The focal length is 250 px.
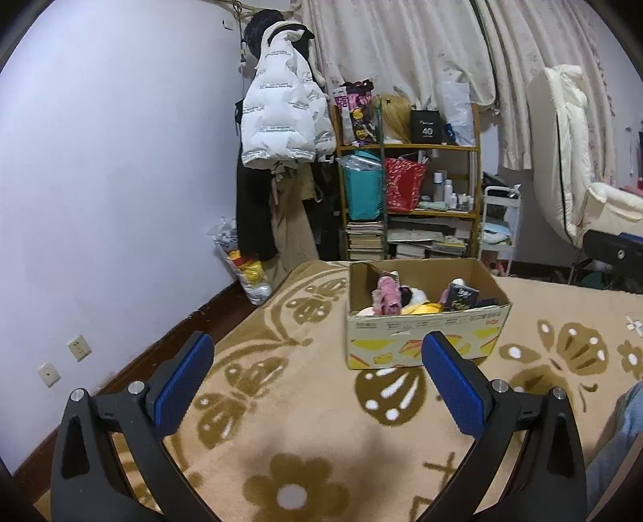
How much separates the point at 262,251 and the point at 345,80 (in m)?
1.037

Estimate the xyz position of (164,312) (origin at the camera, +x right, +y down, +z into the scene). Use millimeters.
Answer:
(-721, 239, 992)

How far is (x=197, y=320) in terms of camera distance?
1.154 m

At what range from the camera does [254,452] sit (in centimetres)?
23.1

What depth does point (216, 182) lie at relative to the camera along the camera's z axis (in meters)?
1.179

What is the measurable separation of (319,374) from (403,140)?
1.105 metres

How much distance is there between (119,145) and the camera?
68.5cm

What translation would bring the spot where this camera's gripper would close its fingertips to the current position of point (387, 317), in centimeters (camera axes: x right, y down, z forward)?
(8.5, 3.3, 15.8)

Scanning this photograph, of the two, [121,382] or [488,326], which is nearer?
[488,326]

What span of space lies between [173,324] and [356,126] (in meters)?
1.287

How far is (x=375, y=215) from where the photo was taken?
45.69 inches

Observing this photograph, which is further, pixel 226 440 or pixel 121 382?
pixel 121 382

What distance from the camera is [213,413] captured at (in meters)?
0.293

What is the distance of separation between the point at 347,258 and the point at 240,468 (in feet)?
3.842

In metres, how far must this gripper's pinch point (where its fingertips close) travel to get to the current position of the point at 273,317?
0.399

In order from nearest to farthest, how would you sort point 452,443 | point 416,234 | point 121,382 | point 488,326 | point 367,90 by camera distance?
point 452,443, point 488,326, point 121,382, point 367,90, point 416,234

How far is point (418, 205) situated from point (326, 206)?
1.608 ft

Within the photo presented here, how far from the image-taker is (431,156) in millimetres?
1198

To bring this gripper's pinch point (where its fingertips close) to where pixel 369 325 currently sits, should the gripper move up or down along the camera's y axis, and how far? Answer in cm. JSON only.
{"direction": "down", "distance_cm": 4.4}

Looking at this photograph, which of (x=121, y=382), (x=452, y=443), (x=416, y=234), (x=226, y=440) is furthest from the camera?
(x=416, y=234)

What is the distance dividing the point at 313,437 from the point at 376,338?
15.5cm

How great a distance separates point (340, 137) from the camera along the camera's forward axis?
107.0cm

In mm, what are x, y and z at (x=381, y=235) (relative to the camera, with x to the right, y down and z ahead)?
(305, -126, 1167)

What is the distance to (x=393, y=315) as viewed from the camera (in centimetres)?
29.7

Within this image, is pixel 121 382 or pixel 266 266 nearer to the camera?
pixel 121 382

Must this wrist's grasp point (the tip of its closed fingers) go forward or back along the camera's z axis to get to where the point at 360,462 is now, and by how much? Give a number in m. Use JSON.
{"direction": "forward", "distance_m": 0.083}

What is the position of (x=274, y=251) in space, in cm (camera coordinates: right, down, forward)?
(-21.4, -5.0, 122.0)
